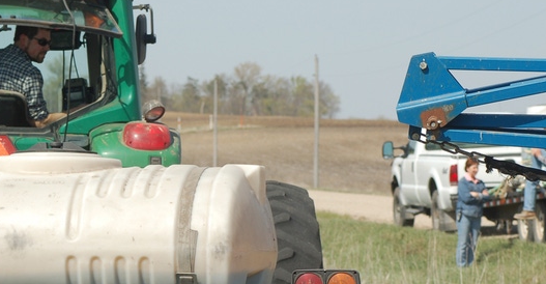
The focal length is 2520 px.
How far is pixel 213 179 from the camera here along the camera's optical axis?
7.54 metres

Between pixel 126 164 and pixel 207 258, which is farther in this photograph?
pixel 126 164

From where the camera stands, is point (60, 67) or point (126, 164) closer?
point (126, 164)

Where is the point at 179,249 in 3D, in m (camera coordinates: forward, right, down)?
(7.31, -0.27, 0.31)

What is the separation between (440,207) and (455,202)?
92 centimetres

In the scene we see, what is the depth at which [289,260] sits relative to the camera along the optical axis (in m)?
10.5

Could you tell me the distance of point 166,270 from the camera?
7.34 meters

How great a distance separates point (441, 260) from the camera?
31.6 meters

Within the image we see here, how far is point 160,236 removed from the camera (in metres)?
7.32

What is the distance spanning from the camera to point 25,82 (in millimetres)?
12648

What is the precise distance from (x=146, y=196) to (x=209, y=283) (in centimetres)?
34

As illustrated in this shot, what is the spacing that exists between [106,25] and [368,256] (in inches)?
630

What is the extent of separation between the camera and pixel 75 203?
7486 millimetres

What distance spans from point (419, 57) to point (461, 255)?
1842 cm

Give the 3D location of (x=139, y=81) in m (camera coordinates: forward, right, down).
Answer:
(13.29, -0.70, -0.32)

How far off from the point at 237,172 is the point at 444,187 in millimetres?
31047

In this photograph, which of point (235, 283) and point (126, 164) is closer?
point (235, 283)

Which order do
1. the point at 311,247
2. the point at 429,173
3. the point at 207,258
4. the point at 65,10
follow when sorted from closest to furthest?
the point at 207,258 → the point at 311,247 → the point at 65,10 → the point at 429,173

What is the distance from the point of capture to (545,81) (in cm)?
1282

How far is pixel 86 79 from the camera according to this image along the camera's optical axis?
13.6 m

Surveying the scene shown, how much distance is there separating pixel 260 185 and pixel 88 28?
4.39m

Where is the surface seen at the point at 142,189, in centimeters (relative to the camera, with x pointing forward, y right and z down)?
(757, -39, 14)

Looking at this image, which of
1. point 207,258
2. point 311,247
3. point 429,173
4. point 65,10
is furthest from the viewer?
point 429,173
